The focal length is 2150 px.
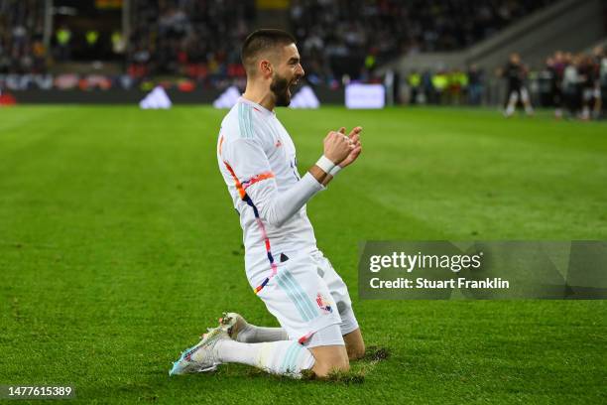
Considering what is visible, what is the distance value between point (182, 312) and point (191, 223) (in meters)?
8.95

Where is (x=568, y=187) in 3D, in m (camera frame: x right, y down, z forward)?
(3.88, -0.22, 31.37)

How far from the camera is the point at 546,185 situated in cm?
3206

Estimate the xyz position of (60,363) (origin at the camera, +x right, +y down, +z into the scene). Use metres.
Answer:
(-1.37, 0.91, 12.08)

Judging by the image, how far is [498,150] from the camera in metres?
45.4

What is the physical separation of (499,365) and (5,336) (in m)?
3.25

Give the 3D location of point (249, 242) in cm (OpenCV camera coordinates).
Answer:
(-30, 22, 1180)

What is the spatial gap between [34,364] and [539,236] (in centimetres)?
1076

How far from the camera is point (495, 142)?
50.2m

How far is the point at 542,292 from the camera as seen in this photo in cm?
1441

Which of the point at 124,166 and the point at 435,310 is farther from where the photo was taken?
the point at 124,166

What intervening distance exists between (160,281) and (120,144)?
99.9 ft

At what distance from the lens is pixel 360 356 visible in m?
12.4

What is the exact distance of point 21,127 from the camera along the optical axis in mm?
58812

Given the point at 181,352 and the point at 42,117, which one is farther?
the point at 42,117

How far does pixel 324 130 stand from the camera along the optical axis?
193ft

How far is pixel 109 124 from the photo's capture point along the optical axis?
63.3m

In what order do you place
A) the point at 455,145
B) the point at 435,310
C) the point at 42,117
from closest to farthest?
the point at 435,310, the point at 455,145, the point at 42,117

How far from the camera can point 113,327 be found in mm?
14141

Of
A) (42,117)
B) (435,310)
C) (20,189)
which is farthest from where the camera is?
(42,117)

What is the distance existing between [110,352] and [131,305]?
289cm

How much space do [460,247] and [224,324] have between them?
176 centimetres

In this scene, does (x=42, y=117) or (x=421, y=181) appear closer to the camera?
(x=421, y=181)
